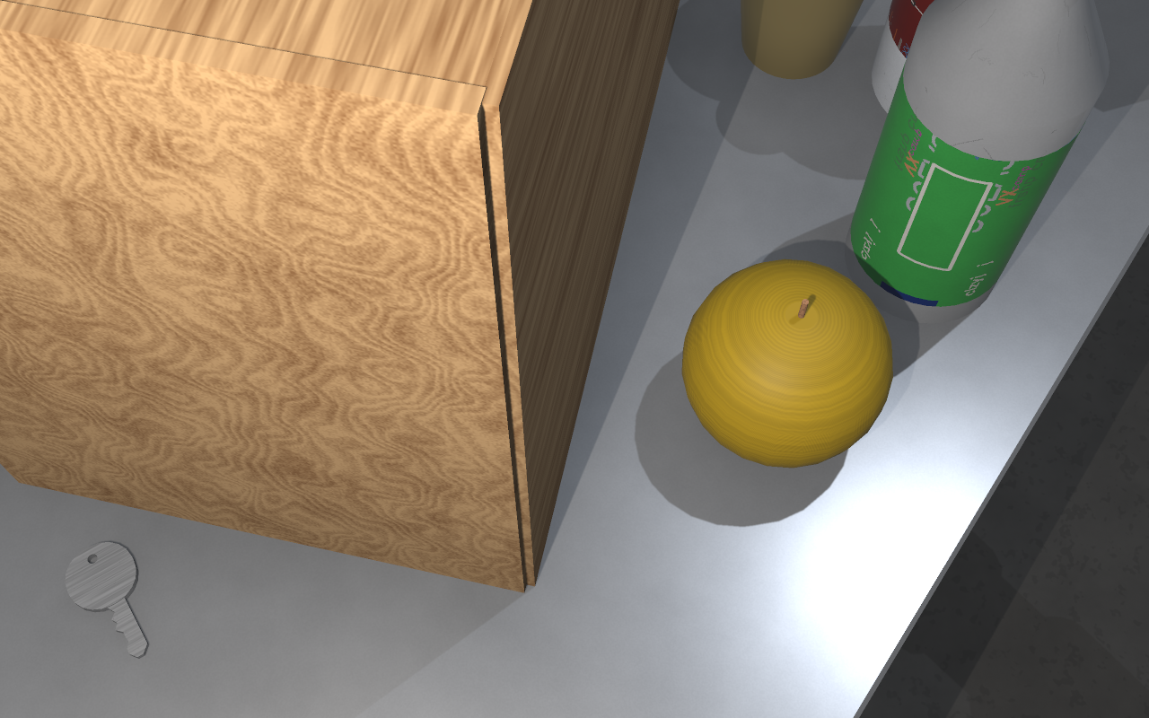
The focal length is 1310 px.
Q: Farther one, the key at (108, 589) or pixel (1017, 682)?
A: pixel (1017, 682)
Q: Who is nearer to the camera, pixel (751, 655) or pixel (506, 462)?
A: pixel (506, 462)
Q: farther from camera: pixel (1114, 59) than pixel (455, 473)?
A: yes
Q: Quick one: depth of pixel (104, 120)? A rough figure will do.
A: 289 millimetres
Q: I'm checking: pixel (240, 109) further than 140 millimetres from the camera?
A: yes
Q: How far from pixel (104, 120) is the key at (108, 589)? A rough figure will do.
A: 285 millimetres
